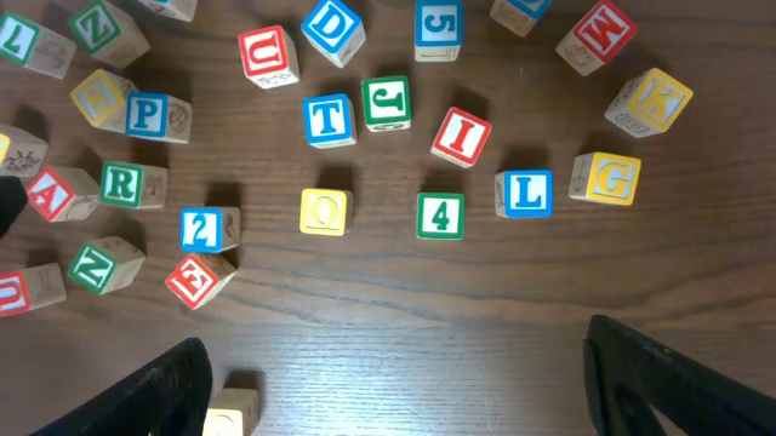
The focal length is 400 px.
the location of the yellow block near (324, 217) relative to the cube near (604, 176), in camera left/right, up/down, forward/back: 7.1 in to the left, 1.0 in down and 0.6 in forward
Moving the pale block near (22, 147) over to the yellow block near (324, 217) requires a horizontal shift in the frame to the right.
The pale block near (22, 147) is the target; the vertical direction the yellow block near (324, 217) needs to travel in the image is up.
